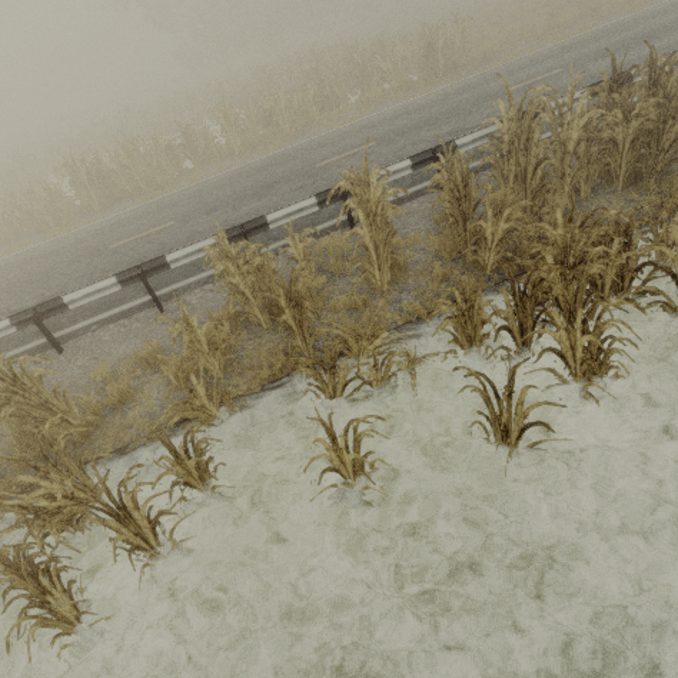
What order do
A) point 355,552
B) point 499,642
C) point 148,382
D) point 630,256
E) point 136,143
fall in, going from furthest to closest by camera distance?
point 136,143 > point 148,382 > point 630,256 > point 355,552 > point 499,642

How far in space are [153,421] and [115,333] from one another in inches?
113

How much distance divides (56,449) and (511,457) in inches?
193

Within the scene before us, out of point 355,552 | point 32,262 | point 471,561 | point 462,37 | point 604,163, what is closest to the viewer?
point 471,561

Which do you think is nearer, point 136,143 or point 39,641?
point 39,641

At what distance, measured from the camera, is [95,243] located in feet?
40.1

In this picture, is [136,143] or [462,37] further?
[462,37]

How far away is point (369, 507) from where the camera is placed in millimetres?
5263

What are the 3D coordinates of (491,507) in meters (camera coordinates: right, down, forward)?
(1.59, 1.77, 4.92)

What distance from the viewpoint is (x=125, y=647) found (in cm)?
469

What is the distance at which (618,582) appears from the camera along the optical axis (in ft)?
13.5

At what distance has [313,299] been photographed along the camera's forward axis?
7.21 m

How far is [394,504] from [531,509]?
4.65 feet

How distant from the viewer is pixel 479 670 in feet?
12.7

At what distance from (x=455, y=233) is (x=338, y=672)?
5.79 meters

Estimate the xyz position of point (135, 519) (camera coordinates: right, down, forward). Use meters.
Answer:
(-2.07, 1.82, 4.54)

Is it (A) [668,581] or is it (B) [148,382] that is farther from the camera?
(B) [148,382]

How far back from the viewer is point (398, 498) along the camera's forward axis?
5258mm

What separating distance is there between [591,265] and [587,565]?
10.3 feet

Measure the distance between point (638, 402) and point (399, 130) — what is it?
395 inches

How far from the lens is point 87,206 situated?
16443 millimetres
